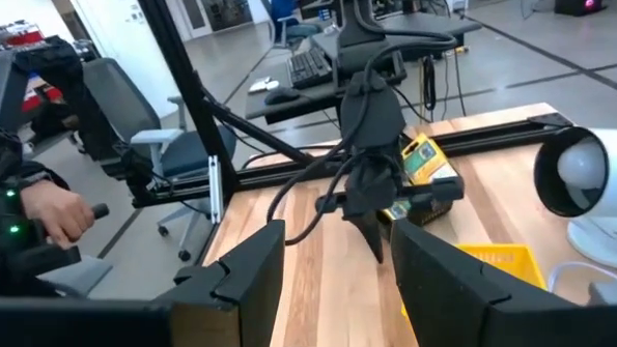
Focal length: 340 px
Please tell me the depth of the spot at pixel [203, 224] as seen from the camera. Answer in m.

Along the camera's viewing axis, the spot at pixel [203, 224] is 2.23 m out.

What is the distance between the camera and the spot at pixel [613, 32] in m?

Seen from the camera, the spot at pixel [613, 32] lies at a depth of 3.42 m.

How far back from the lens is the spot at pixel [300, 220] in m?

The distance from the camera to the spot at pixel [300, 220] comes out to 0.67 m.

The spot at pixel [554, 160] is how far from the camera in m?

From where the picture was taken, the spot at pixel [554, 160] is about 0.44 m away.

